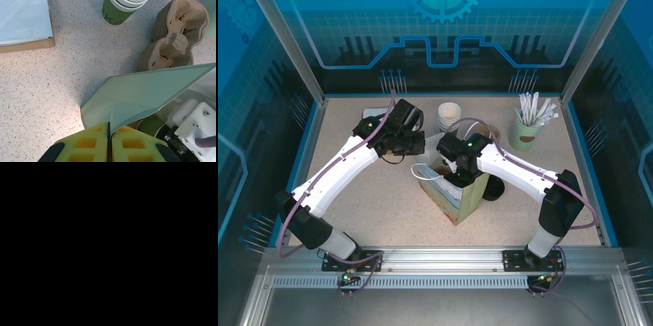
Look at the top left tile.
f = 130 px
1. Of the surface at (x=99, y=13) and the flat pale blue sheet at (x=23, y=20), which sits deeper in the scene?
the surface at (x=99, y=13)
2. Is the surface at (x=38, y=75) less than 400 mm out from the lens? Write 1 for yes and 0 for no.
1
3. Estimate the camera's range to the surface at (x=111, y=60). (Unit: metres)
about 0.348 m
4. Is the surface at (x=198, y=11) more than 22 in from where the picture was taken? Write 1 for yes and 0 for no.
0
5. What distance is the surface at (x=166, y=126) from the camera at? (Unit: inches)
about 8.8 in
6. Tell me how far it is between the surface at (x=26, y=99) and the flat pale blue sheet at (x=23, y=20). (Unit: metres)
about 0.166 m
